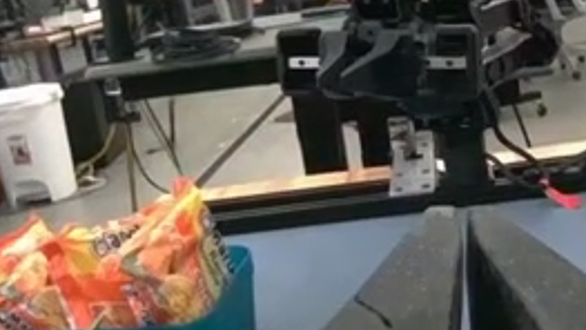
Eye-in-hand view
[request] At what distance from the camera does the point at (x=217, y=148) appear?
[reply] The point at (x=217, y=148) lies at roughly 167.9 in from the camera.
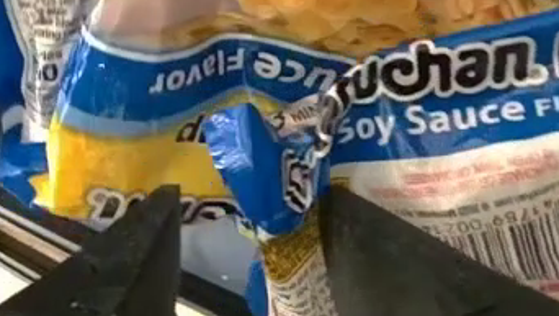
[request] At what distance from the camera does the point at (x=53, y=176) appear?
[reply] The point at (x=53, y=176) lies at roughly 4.6 in from the camera.
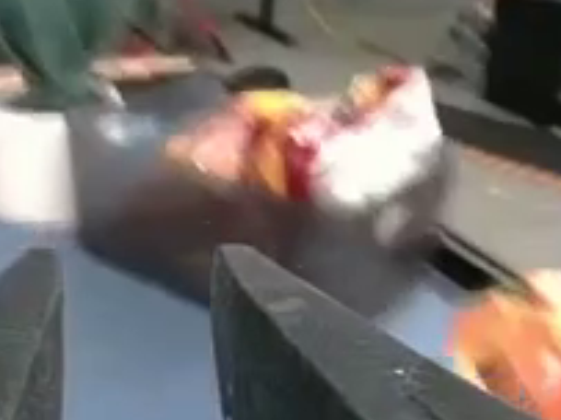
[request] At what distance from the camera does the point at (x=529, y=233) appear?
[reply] The point at (x=529, y=233) lies at roughly 110.3 in from the camera.
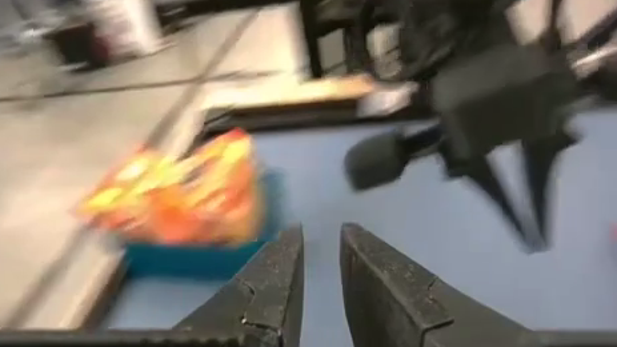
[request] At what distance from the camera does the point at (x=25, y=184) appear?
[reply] The point at (x=25, y=184) lies at roughly 92.4 in from the camera.
